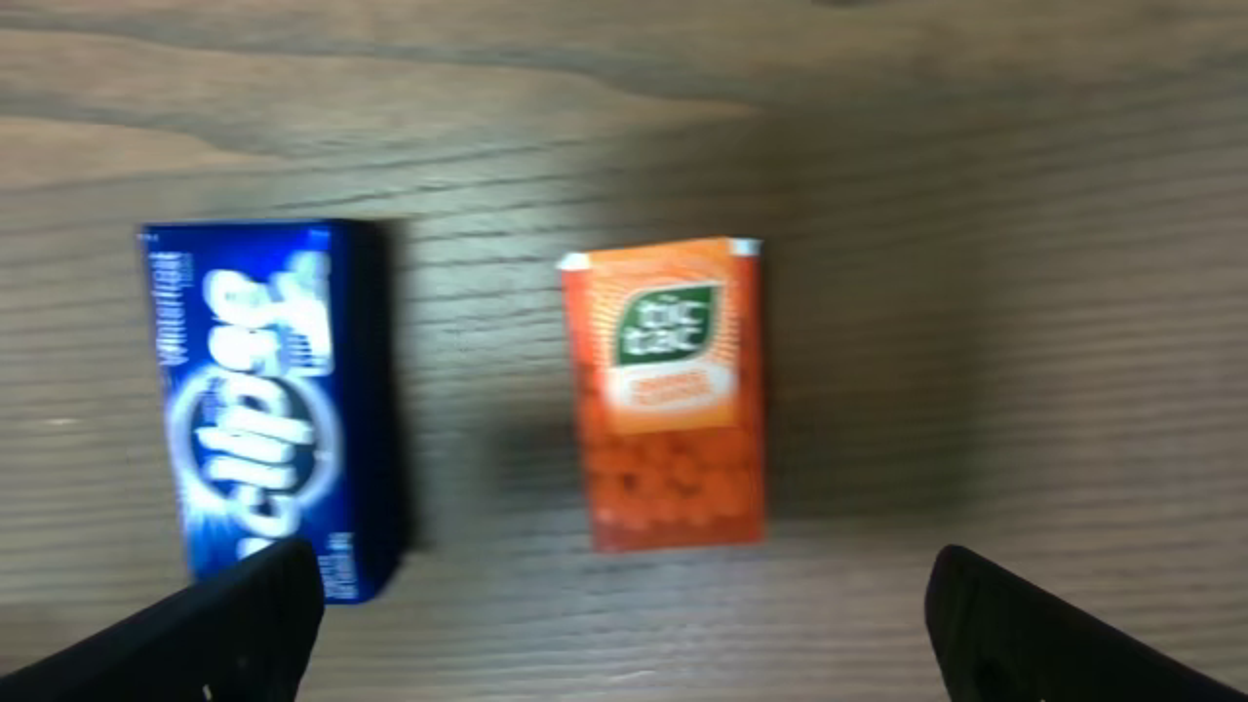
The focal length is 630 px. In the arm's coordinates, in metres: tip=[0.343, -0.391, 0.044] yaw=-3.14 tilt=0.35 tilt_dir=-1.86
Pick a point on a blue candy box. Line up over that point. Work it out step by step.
Blue candy box: pixel (273, 429)
Spot straight below the gripper: (604, 500)
Offset right in the picture ≈ -0.064 m
Offset up in the picture ≈ 0.017 m
Picture right, in the arm's axes = (cos(yaw), sin(yaw)) = (cos(-3.14), sin(-3.14)) = (-1.000, -0.002)
Picture up, in the arm's axes = (-sin(yaw), cos(yaw)) = (0.002, -1.000)
Move = offset right · picture right + offset up · picture up = -0.064 · (-1.000, -0.002) + 0.017 · (0.002, -1.000) = (0.064, -0.017) m
New position = tip + move = (0.343, -0.391) + (0.064, -0.017) = (0.407, -0.408) m
Distance to move = √(0.064² + (-0.017)²) = 0.066 m
Lined up before moving (within 0.02 m)? 0.066 ≥ 0.02, so no
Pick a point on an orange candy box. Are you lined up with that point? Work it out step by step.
Orange candy box: pixel (667, 420)
Spot straight below the gripper: (604, 500)
Offset right in the picture ≈ 0.012 m
Offset up in the picture ≈ 0.018 m
Picture right, in the arm's axes = (cos(yaw), sin(yaw)) = (cos(-3.14), sin(-3.14)) = (-1.000, -0.002)
Picture up, in the arm's axes = (-sin(yaw), cos(yaw)) = (0.002, -1.000)
Move = offset right · picture right + offset up · picture up = 0.012 · (-1.000, -0.002) + 0.018 · (0.002, -1.000) = (-0.012, -0.018) m
New position = tip + move = (0.343, -0.391) + (-0.012, -0.018) = (0.331, -0.409) m
Distance to move = √((-0.012)² + (-0.018)²) = 0.022 m
Lined up (within 0.02 m)? 0.022 ≥ 0.02, so no
